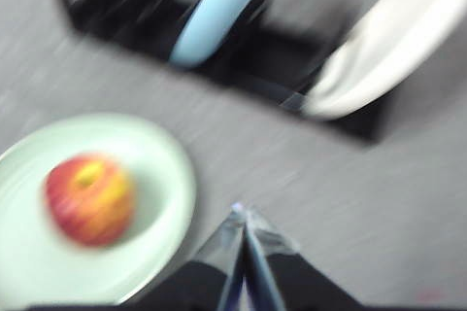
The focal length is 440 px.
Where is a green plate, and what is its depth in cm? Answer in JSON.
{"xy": [10, 260], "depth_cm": 36.8}
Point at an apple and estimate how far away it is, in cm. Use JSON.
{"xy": [89, 190], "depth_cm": 34.0}
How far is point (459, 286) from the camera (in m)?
0.357
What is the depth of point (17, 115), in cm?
47.7
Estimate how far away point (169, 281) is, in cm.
8.8
